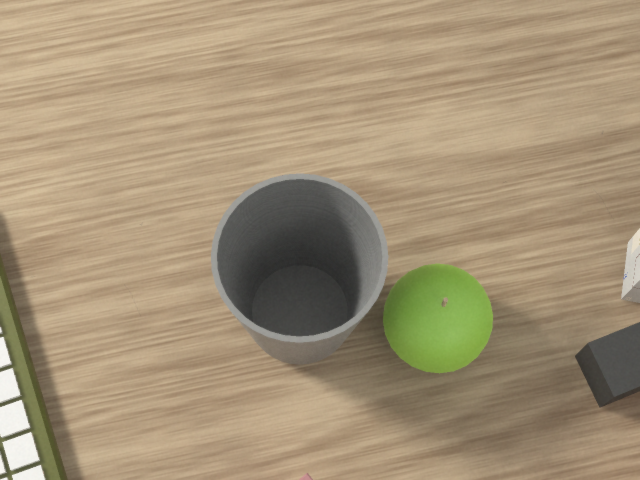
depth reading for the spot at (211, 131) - 0.718 m
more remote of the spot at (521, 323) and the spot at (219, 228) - the spot at (521, 323)
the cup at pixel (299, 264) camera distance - 0.686 m
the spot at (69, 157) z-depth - 0.711 m
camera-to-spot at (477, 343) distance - 0.634 m
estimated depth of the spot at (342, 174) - 0.710 m
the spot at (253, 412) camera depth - 0.663 m
